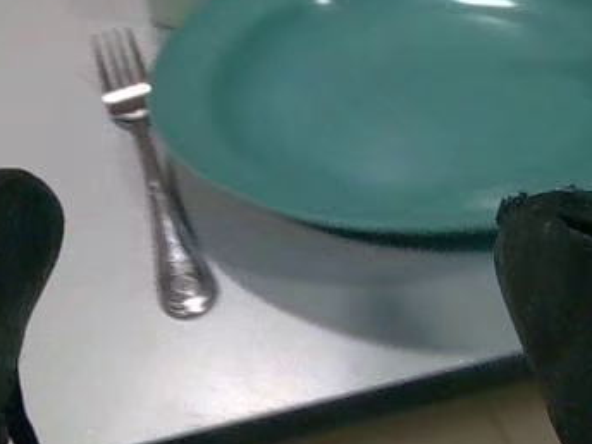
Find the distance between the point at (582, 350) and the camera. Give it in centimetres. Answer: Looks like 8.5 cm.
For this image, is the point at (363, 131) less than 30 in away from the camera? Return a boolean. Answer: True
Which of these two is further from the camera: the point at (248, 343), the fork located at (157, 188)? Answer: My answer is the fork located at (157, 188).
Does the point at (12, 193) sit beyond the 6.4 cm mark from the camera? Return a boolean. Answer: True
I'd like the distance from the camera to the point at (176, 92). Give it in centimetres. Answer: Maybe 27.9 cm.
